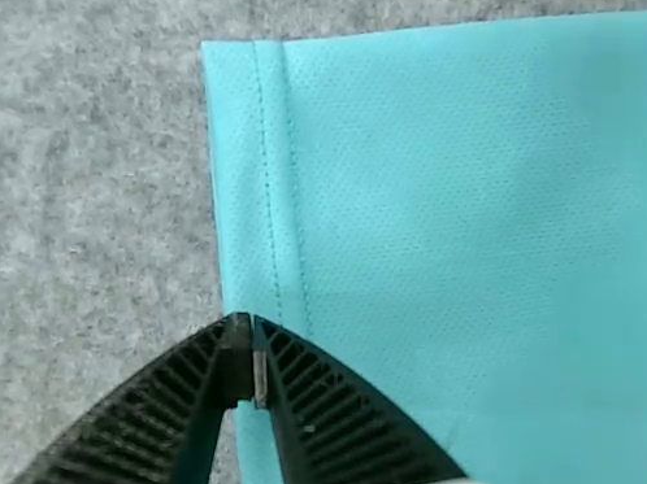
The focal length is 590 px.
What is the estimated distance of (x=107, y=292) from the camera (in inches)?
5.58

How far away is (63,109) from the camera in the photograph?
0.461 feet

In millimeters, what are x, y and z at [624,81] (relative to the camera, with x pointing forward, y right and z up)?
(147, 71, 38)

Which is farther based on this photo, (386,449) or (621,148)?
(621,148)

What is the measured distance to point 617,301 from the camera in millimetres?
146

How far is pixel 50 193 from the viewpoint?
0.460 feet

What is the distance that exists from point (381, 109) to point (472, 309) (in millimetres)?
52

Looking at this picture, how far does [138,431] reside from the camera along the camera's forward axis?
0.089 metres

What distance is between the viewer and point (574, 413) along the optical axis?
0.476ft

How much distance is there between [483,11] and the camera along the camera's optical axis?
15.4 centimetres

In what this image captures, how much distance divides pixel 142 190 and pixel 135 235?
11 mm

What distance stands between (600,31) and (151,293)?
0.127 meters

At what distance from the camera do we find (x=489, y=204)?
145 millimetres

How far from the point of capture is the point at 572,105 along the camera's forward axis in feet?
0.480

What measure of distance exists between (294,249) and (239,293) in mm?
17

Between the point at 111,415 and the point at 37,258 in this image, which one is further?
the point at 37,258

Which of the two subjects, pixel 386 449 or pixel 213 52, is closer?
pixel 386 449

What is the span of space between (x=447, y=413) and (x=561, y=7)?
0.106 metres

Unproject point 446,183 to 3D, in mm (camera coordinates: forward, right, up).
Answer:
(144, 29, 14)

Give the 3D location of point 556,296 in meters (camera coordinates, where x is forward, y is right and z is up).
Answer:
(0.145, 0.055, -0.013)

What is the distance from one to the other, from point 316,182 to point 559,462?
0.086 meters
